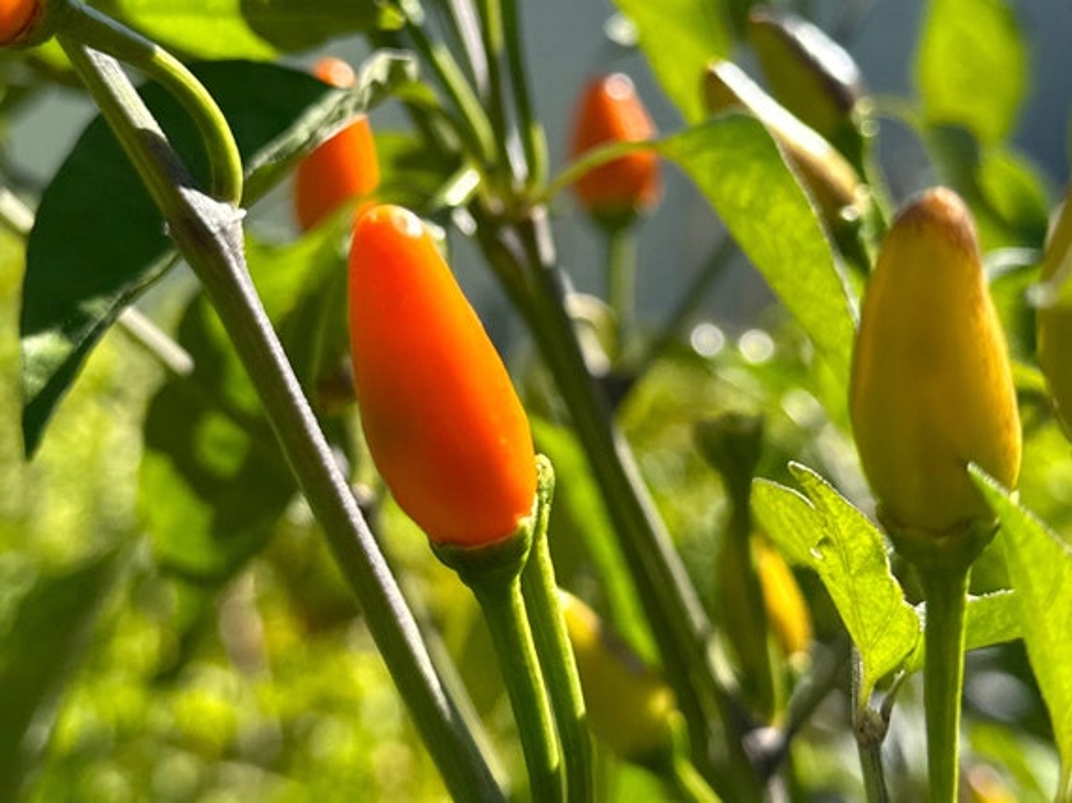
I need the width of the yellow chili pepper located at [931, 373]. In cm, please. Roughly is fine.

1 cm

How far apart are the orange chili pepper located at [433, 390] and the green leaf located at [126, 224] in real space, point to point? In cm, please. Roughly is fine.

4 cm

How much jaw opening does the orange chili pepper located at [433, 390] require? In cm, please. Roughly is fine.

1 cm

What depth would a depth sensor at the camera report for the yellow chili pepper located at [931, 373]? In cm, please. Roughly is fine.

19 cm

